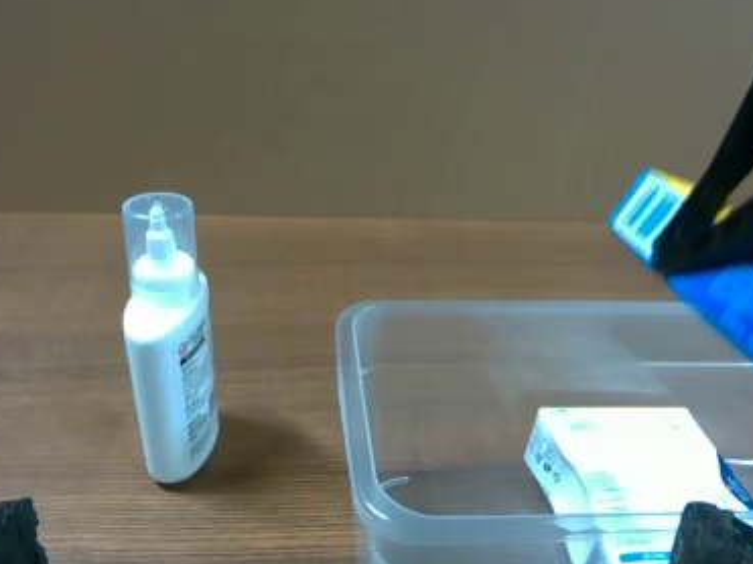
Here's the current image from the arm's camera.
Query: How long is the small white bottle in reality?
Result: 5.6 inches.
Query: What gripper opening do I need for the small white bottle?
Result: 1.5 inches.
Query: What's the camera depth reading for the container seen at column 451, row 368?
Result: 12.4 inches.
